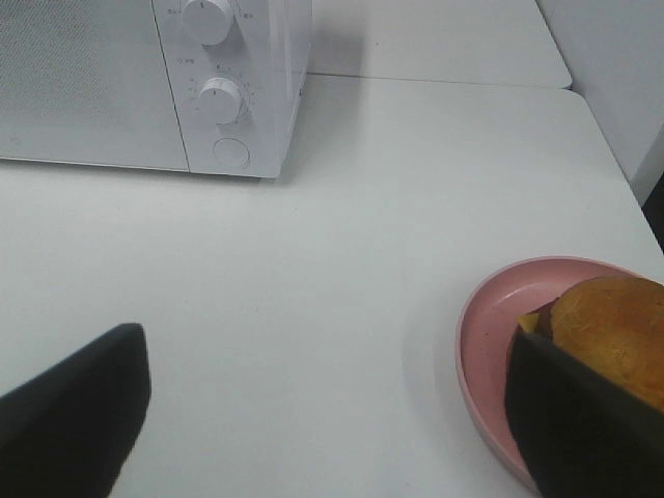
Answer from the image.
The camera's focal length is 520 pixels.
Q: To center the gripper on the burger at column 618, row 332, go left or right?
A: Right
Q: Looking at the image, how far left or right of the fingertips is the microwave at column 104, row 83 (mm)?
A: Left 194 mm
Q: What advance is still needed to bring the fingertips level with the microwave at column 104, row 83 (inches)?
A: 15.0 in
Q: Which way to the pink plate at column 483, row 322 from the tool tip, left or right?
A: Right
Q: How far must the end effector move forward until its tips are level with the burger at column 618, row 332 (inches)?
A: 5.6 in
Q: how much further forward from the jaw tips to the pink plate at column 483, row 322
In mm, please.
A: 253 mm
